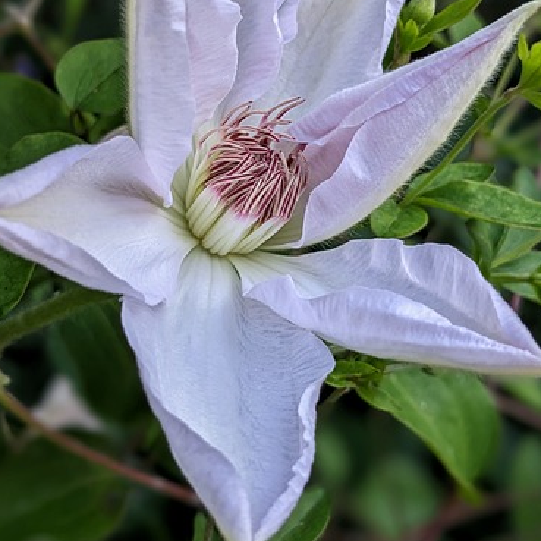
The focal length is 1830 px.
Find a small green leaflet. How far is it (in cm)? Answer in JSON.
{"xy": [497, 207], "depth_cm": 32.9}
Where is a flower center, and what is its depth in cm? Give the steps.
Location: (245, 179)
Edge pixels: (213, 252), (293, 97)
Span in pixels = √((293 − 213)² + (252 − 97)²) = 174 px
Real span ≈ 3.3 cm
Distance from the camera = focal length × real span / span in pixels = 1830 × 3.3 / 174 = 34.7 cm
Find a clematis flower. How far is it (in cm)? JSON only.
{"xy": [261, 179], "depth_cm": 34.2}
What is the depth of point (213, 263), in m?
0.341
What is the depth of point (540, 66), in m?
0.329
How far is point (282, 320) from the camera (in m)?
0.322
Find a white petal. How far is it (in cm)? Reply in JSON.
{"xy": [399, 307], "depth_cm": 29.9}
